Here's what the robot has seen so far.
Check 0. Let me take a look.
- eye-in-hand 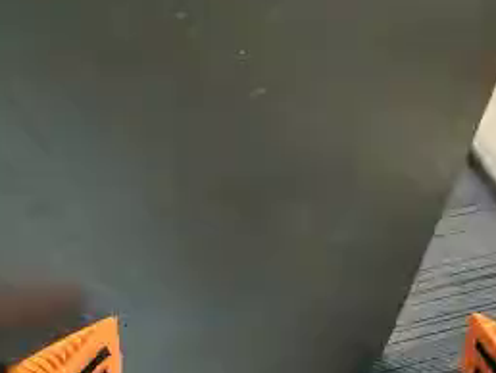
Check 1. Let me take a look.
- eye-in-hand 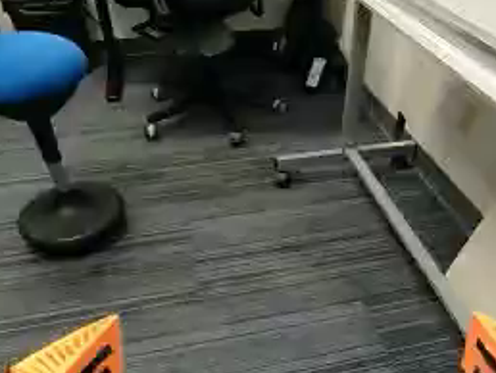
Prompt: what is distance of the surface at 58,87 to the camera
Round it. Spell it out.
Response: one hundred sixteen centimetres

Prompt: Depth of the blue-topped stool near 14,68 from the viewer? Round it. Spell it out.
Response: one hundred thirteen centimetres

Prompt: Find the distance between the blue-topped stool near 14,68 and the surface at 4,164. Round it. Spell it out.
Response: eighty-nine centimetres

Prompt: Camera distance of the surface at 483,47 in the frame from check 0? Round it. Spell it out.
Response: thirty-eight centimetres

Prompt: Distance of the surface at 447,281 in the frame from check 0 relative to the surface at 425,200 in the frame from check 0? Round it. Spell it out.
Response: sixty-eight centimetres

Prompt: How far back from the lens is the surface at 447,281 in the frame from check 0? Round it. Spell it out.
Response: one hundred nine centimetres

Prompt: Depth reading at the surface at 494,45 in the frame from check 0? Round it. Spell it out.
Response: forty centimetres

